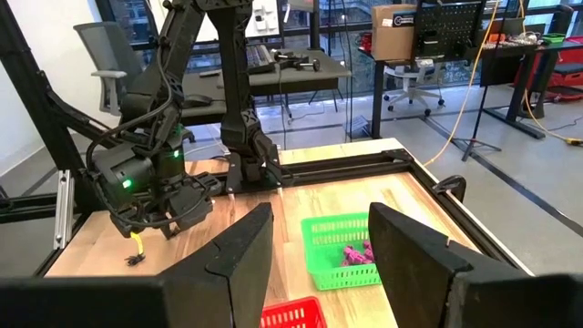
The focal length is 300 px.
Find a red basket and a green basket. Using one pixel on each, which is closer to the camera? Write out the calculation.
Red basket: at (296, 313), depth ~ 36.2 cm
Green basket: at (331, 232), depth ~ 49.9 cm
Compare the depths: 36.2 < 49.9
Closer: red basket
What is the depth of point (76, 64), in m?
2.856
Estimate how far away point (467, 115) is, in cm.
311.2
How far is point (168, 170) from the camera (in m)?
0.446
